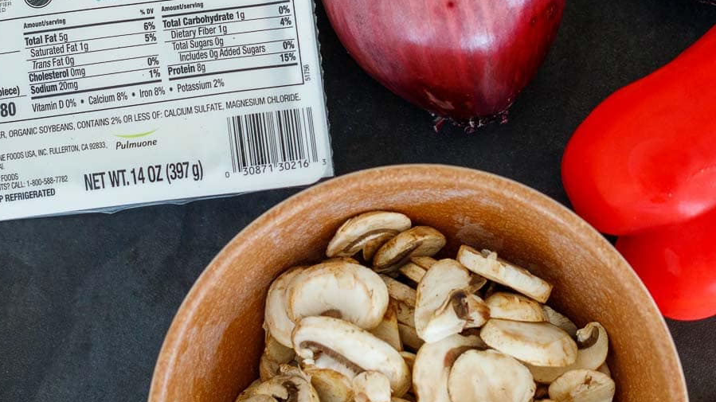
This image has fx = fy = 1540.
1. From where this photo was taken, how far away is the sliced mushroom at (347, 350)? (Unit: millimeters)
Roughly 464 millimeters.
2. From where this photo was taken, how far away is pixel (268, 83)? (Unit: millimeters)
Roughly 508 millimeters.
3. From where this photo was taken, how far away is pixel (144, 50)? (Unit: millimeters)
Roughly 508 millimeters.
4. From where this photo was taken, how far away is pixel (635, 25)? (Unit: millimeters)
Roughly 574 millimeters.
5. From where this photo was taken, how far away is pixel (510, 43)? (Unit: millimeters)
Roughly 517 millimeters.
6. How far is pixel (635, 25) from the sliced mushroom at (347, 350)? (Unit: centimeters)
Looks like 17.5 centimeters.
